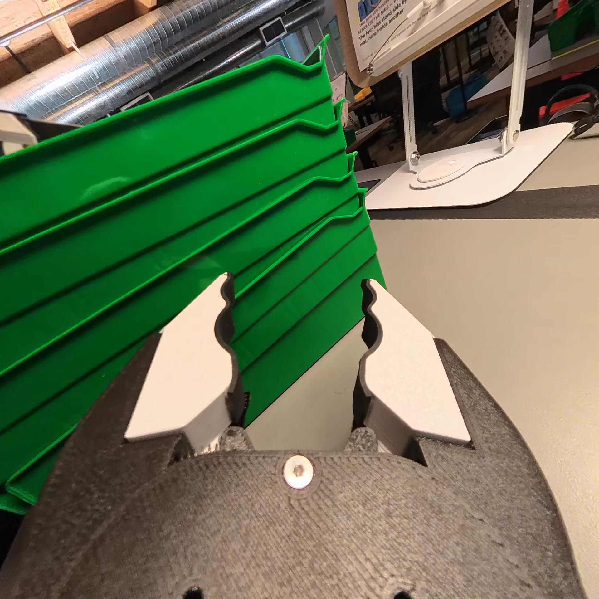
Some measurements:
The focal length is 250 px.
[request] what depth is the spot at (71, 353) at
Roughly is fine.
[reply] 5 inches.
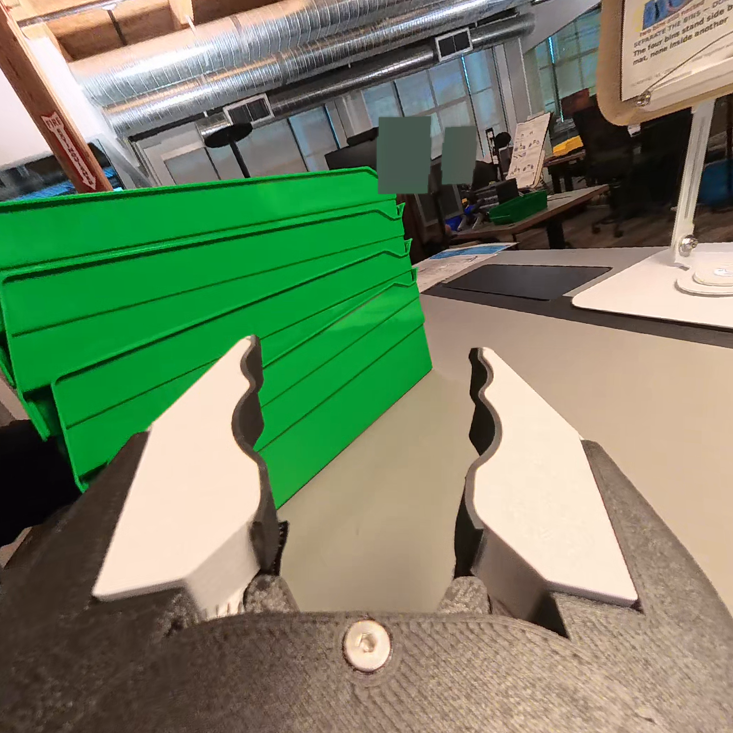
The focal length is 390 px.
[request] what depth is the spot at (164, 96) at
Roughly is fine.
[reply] 177 inches.
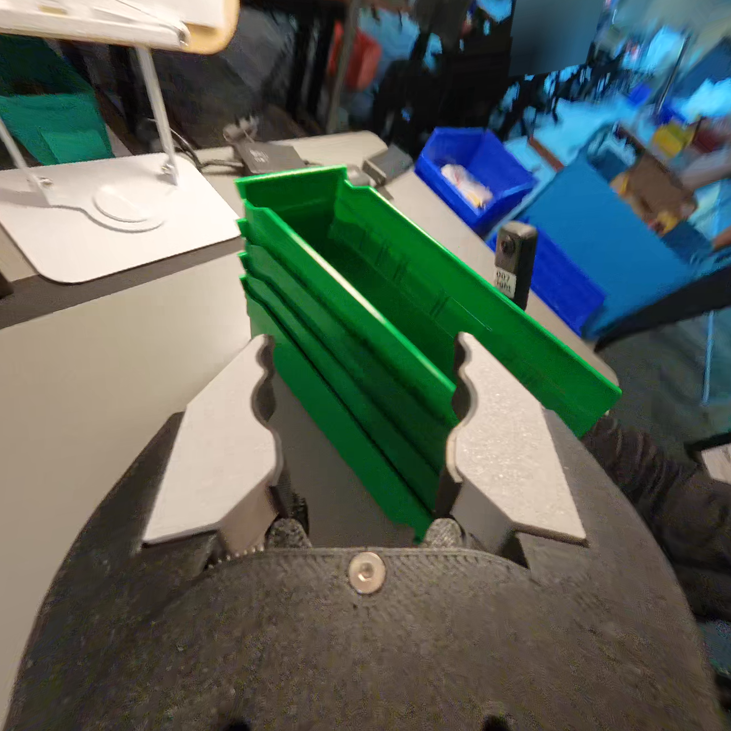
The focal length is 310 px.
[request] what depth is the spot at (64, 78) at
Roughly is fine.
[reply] 50 inches.
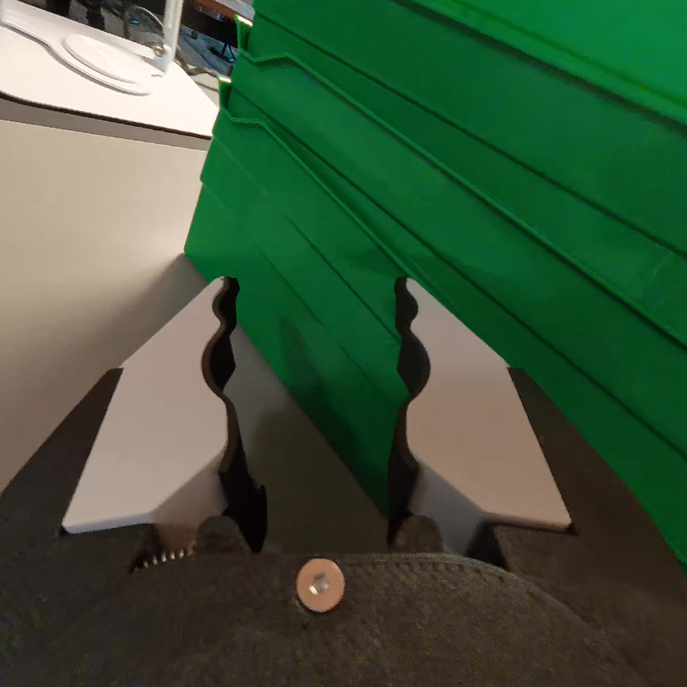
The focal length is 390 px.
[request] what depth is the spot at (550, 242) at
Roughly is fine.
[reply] 5 inches.
